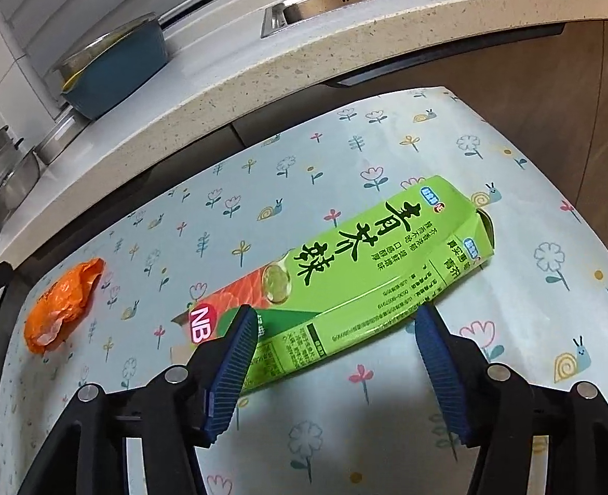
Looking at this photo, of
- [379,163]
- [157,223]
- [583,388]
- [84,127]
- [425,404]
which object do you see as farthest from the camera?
[84,127]

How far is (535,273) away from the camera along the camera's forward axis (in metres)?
0.117

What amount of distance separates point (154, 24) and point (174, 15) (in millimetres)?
180

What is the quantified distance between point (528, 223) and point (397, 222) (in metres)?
0.070

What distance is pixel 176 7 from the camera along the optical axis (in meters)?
0.629

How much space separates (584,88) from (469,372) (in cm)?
47.9

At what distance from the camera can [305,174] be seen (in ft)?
0.755

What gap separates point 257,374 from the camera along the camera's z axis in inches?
5.30

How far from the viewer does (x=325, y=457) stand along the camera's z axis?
0.112 meters

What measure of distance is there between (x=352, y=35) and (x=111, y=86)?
0.530m

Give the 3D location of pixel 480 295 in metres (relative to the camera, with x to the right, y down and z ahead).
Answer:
(0.076, 0.022, 0.125)

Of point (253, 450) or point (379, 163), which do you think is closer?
point (253, 450)

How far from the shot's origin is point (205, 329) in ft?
0.496

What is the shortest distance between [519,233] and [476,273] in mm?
33

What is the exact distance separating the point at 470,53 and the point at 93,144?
503 mm

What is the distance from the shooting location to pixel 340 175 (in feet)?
0.697

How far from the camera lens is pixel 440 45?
245mm

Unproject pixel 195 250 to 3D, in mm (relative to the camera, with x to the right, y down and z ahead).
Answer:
(-81, 3, 230)

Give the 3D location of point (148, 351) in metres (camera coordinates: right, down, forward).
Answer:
(-0.105, 0.069, 0.190)

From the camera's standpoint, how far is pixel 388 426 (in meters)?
0.110

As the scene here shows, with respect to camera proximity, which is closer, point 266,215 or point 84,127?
point 266,215

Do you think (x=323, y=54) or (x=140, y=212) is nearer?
(x=323, y=54)

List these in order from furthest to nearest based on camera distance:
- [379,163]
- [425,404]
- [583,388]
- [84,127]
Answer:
[84,127] → [379,163] → [425,404] → [583,388]
